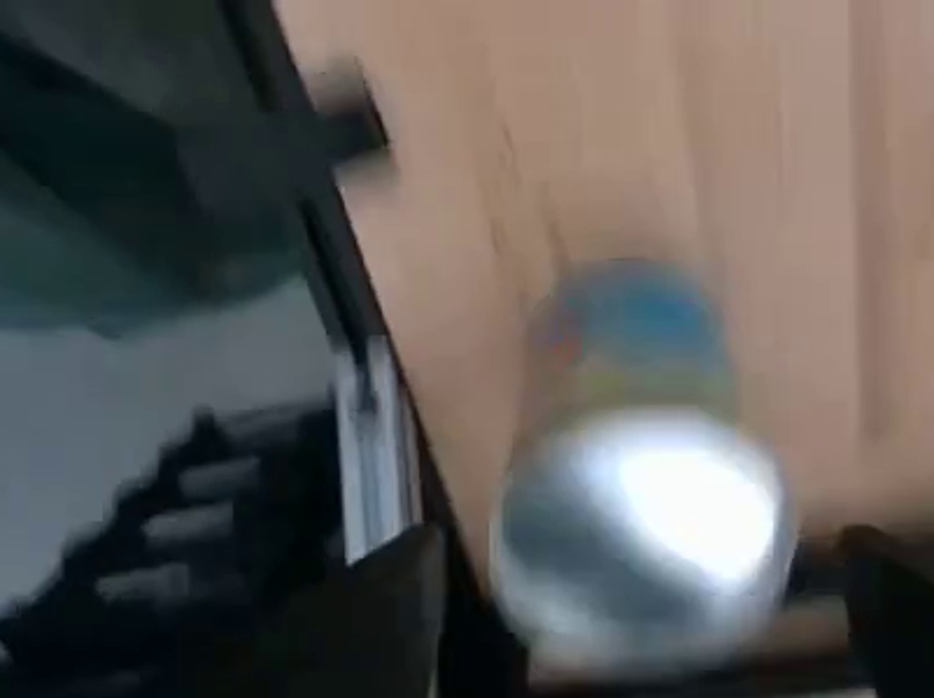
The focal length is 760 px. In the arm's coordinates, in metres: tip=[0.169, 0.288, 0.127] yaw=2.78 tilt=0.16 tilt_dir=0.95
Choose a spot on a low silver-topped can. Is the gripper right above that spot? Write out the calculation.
Low silver-topped can: pixel (641, 538)
Going straight down, the gripper lands at: (644, 401)
Error right in the picture ~ 0.000 m
Error up in the picture ~ -0.027 m
Picture right, in the arm's axes = (cos(yaw), sin(yaw)) = (cos(2.78), sin(2.78)) = (-0.935, 0.354)
Picture up, in the arm's axes = (-sin(yaw), cos(yaw)) = (-0.354, -0.935)
Move = error right * picture right + error up * picture up = 0.000 * (-0.935, 0.354) + (-0.027) * (-0.354, -0.935) = (0.010, 0.025) m
Target = tip + move = (0.169, 0.288) + (0.010, 0.025) = (0.179, 0.313) m
Distance to move = sqrt(0.010**2 + 0.025**2) = 0.027 m
Lined up (within 0.02 m)? 0.027 >= 0.02, so no
